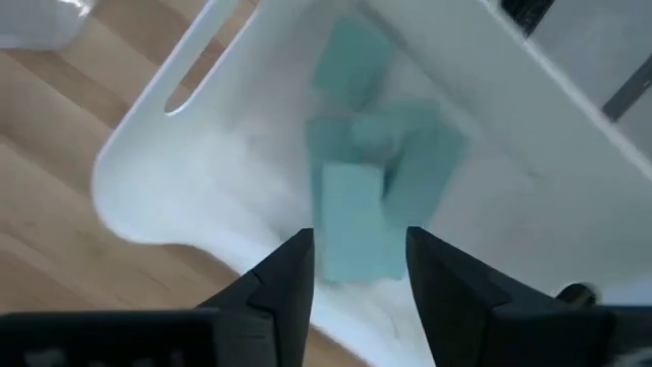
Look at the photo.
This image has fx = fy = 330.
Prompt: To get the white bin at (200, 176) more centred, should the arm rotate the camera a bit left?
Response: yes

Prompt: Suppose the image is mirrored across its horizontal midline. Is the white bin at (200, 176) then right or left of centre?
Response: left

